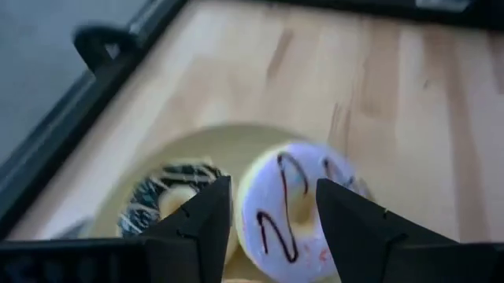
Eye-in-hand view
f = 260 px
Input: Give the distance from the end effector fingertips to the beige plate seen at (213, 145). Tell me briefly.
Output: 92 millimeters in a straight line.
